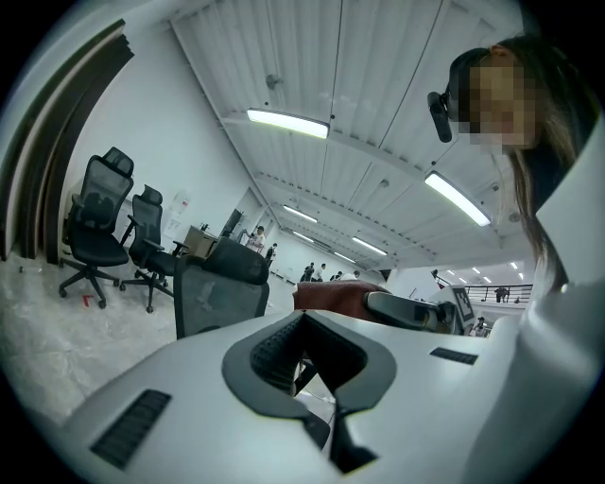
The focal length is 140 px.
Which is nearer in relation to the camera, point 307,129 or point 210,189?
point 307,129

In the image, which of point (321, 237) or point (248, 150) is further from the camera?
point (321, 237)

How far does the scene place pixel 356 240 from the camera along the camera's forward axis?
438.5 cm

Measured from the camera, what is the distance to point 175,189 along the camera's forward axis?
6.614ft

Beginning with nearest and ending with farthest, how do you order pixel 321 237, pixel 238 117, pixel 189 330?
pixel 189 330, pixel 238 117, pixel 321 237

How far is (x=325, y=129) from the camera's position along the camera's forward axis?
1.374 metres

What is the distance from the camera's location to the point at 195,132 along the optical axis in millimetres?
1811

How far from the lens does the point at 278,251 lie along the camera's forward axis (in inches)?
210.28

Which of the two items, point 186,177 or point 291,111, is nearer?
point 291,111

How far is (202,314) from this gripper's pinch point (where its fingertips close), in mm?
588

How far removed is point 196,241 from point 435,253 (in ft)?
19.789

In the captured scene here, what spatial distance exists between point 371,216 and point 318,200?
1.419m

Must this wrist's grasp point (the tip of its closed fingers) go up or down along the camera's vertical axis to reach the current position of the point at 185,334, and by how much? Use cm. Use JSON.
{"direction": "down", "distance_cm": 29.3}

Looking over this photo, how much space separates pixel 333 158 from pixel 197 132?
8.226 ft

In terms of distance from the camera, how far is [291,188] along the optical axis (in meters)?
3.757

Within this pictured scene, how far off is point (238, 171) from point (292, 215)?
2279 mm

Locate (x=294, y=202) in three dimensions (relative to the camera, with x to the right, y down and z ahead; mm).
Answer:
(-264, -1308, 4685)

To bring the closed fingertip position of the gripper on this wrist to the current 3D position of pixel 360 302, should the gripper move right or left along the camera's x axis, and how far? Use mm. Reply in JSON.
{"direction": "right", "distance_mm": 65}

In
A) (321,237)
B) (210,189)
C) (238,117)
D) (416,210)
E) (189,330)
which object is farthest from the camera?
(321,237)

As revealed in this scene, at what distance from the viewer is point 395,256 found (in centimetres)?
438.6

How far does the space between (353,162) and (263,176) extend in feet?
8.856

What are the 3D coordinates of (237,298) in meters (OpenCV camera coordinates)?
(-0.314, 0.275, 0.635)

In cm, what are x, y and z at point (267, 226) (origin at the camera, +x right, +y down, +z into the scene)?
(-125.9, -56.4, 514.0)

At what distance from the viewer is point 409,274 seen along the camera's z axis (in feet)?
14.598

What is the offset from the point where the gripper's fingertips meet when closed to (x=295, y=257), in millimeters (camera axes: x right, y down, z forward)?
(-268, 542, 5203)

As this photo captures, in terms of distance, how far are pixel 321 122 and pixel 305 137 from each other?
83.0 centimetres

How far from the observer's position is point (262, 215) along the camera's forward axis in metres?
4.955
